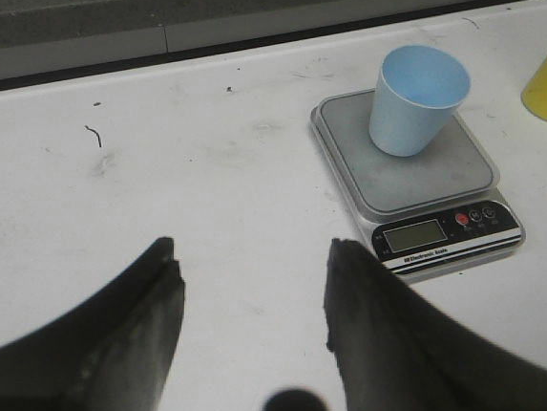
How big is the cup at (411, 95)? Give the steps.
Real size ≈ 10.0 cm
Edges: (377, 145), (443, 52)
Apparent size = √((443 − 377)² + (145 − 52)²) = 114 px
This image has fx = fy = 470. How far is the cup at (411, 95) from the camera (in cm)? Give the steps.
Depth = focal length × real size ÷ apparent size = 470 × 10.0 ÷ 114 = 41.2 cm
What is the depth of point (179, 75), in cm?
54.7
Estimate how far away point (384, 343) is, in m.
0.086
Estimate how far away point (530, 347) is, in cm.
38.6
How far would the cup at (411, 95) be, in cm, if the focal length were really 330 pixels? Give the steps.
Depth = focal length × real size ÷ apparent size = 330 × 10.0 ÷ 114 = 28.9 cm
